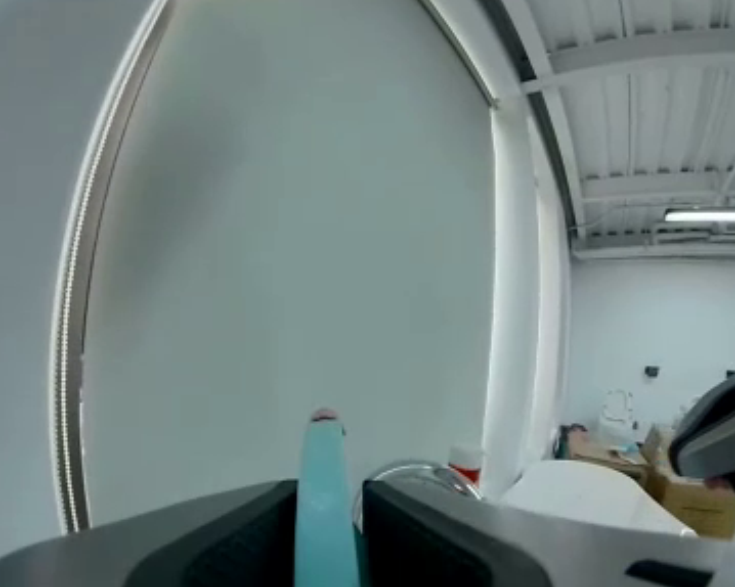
Input: What's the distance from my viewpoint to pixel (351, 203)?
Output: 0.625 m.
Input: Does pixel (580, 158) appear closer to the camera than pixel (506, 217) in this picture? Reply YES or NO.
Output: NO.
Input: What's the z-distance of pixel (168, 498) from the camera?
Output: 0.303 m.
